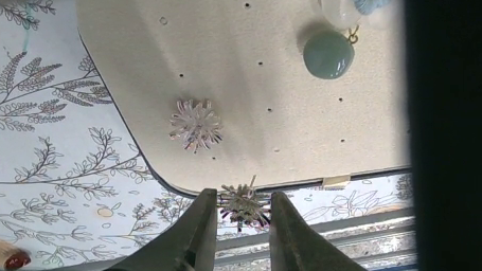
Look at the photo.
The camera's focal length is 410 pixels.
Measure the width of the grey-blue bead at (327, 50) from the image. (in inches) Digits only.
0.6
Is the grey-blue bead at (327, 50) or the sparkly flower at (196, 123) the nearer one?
grey-blue bead
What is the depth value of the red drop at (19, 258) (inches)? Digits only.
10.7
